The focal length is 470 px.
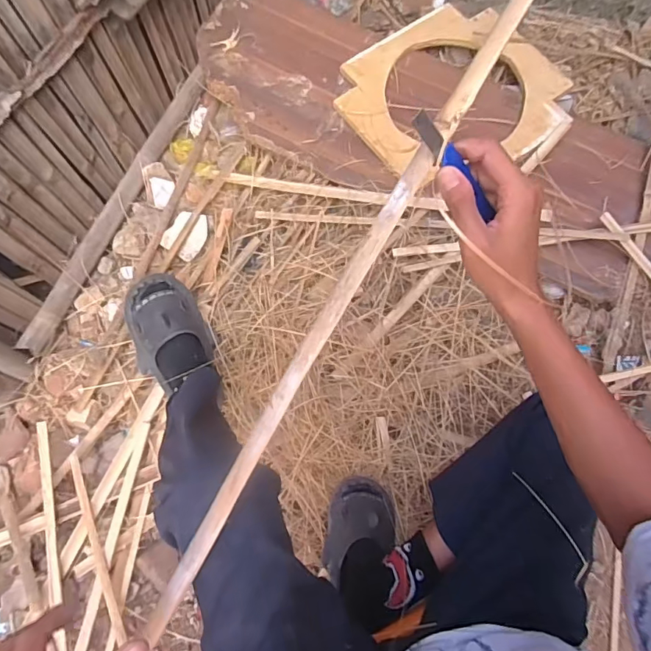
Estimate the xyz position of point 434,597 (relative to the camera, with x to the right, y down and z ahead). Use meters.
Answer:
(0.159, 0.397, 0.651)

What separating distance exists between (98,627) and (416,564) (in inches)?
21.87

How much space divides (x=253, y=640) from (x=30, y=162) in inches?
34.52

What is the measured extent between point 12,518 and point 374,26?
133.9 centimetres

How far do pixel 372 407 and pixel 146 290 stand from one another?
48.0cm

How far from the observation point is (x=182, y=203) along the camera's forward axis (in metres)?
1.104

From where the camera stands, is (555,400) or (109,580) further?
(109,580)

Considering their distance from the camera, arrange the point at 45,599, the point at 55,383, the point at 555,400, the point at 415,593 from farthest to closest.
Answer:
the point at 55,383
the point at 45,599
the point at 415,593
the point at 555,400

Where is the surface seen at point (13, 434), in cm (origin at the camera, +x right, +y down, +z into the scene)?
(-59.0, 20.9, 90.2)

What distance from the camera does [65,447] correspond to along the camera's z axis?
91.5 cm

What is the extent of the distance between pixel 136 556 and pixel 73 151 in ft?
2.558

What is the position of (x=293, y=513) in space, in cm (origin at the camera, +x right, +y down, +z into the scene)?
(-5.7, 34.8, 84.6)

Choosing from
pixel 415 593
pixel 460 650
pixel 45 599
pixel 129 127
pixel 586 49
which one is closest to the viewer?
pixel 460 650

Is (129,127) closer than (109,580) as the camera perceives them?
No

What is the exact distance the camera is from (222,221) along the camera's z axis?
3.414 feet

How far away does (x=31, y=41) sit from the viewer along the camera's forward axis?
2.698ft

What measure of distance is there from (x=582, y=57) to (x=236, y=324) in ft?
3.589

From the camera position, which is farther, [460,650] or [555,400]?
[460,650]

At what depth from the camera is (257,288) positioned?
963mm

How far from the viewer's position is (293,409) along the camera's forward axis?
858mm

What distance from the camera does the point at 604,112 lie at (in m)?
1.152

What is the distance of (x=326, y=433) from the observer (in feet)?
2.836

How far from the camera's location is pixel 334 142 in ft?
3.660
